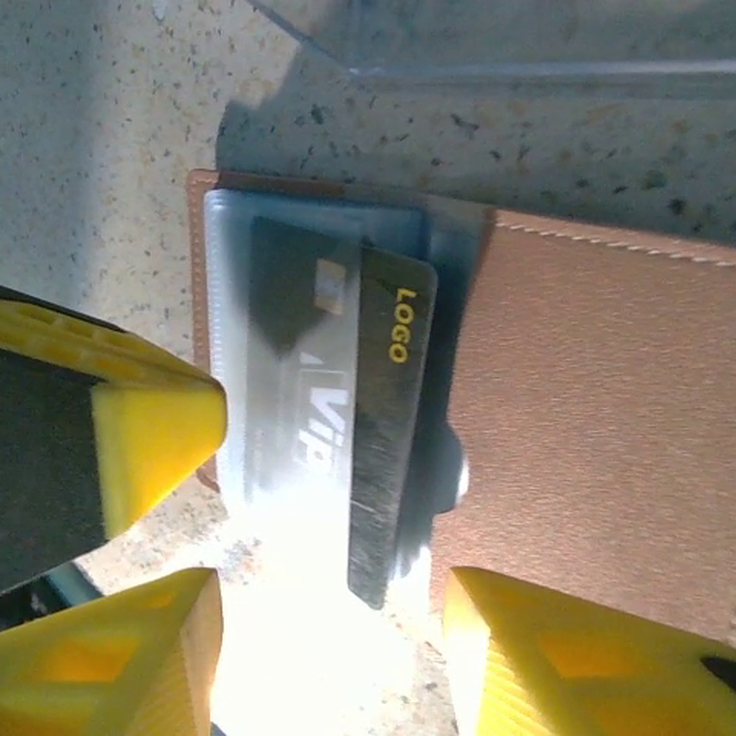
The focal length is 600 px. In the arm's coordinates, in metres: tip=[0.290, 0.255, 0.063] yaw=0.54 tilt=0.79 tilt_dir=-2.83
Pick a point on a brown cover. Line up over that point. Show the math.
Brown cover: at (632, 394)
Spot straight below the gripper: (505, 480)
Error right in the image: about 0.023 m
Error up in the image: about 0.025 m
Image right, in the arm's axes = (cos(yaw), sin(yaw)) = (cos(0.54), sin(0.54)) = (0.858, 0.514)
Image up, in the arm's axes = (-sin(yaw), cos(yaw)) = (-0.514, 0.858)
Move = error right * image right + error up * image up = 0.023 * (0.858, 0.514) + 0.025 * (-0.514, 0.858) = (0.007, 0.033) m
Target = tip + move = (0.290, 0.255) + (0.007, 0.033) = (0.297, 0.288) m
Length of the move = sqrt(0.007^2 + 0.033^2) = 0.034 m
Lined up before moving (within 0.02 m)? 0.034 >= 0.02, so no
